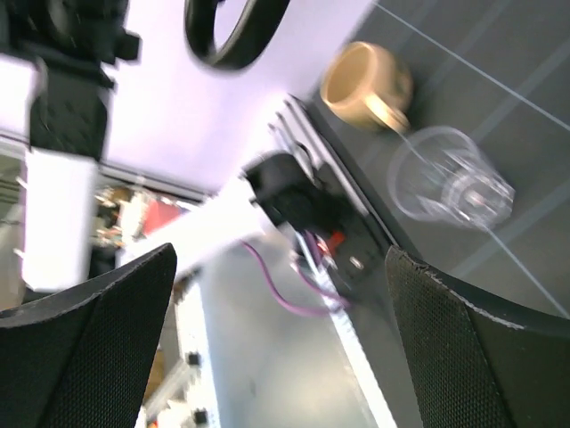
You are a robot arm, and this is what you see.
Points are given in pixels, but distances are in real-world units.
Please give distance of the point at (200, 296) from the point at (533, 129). 70.9 centimeters.
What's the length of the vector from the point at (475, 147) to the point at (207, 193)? 57.8 centimeters.
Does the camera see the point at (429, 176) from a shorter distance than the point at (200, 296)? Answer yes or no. Yes.
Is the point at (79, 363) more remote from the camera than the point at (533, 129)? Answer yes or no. No.
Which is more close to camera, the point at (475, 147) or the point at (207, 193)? The point at (475, 147).
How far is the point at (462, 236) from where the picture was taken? 36.1 centimeters.
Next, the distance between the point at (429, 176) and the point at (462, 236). 8.5 centimeters.
